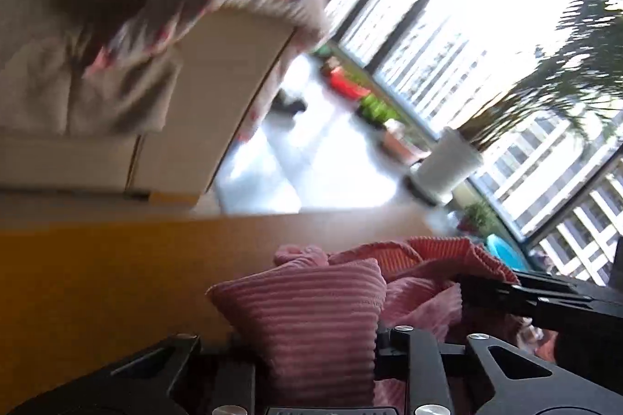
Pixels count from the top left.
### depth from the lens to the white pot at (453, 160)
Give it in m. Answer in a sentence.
The range from the camera to the white pot at (453, 160) is 1.876 meters.

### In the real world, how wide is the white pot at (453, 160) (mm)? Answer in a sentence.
Edge to edge, the white pot at (453, 160) spans 248 millimeters.

